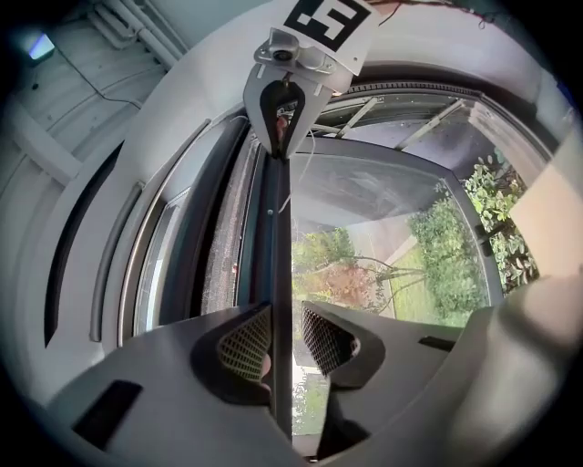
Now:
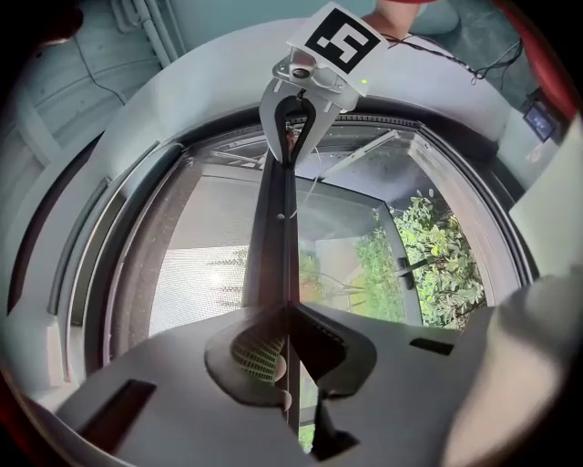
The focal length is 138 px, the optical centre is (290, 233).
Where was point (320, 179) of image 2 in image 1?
[399, 149]
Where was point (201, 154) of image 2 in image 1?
hidden
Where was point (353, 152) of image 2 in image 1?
[430, 120]
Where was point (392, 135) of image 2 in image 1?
[459, 103]
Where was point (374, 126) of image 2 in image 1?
[448, 95]
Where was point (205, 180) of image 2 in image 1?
hidden
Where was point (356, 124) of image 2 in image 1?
[435, 93]
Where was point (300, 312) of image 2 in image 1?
on the gripper
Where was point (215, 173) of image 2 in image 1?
hidden
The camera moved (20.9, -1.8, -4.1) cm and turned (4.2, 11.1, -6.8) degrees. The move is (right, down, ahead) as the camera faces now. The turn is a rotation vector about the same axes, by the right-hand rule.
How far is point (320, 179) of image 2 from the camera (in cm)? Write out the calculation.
Same point in image 1: (399, 149)
Lens distortion: too large to triangulate
Depth by eye ≈ 48.1 cm
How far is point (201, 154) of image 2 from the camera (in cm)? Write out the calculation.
Same point in image 1: hidden, so can't triangulate
Depth by eye ≈ 36.8 cm
